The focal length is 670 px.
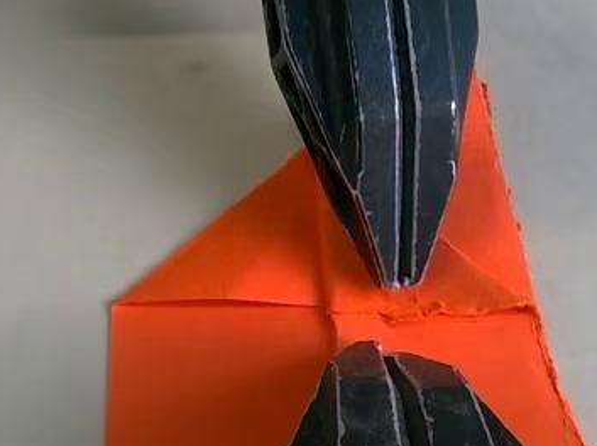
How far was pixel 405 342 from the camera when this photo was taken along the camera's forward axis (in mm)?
106

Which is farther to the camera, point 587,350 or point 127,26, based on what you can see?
point 127,26

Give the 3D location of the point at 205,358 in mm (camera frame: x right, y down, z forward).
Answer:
(-14, 21, 103)

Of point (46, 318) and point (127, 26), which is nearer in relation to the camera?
point (46, 318)

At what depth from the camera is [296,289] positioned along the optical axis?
11.0 centimetres

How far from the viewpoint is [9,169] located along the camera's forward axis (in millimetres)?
116

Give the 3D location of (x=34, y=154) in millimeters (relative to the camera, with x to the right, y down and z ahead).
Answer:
(-45, -11, 118)

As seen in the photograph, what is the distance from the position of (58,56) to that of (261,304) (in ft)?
0.20

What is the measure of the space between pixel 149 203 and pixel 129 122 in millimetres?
17

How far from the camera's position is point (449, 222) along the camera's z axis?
4.61 inches

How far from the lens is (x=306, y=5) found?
10.0cm

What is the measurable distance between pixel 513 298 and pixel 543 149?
3.3cm

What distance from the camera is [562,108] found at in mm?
131

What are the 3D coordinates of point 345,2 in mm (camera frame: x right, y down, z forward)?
(7, -31, 97)

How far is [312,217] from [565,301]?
0.149 feet

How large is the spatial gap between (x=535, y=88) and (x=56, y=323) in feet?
0.33

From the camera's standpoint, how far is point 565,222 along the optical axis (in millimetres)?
117

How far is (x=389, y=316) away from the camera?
0.11 metres

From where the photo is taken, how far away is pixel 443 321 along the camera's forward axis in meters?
0.11

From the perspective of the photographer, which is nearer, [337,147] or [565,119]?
[337,147]
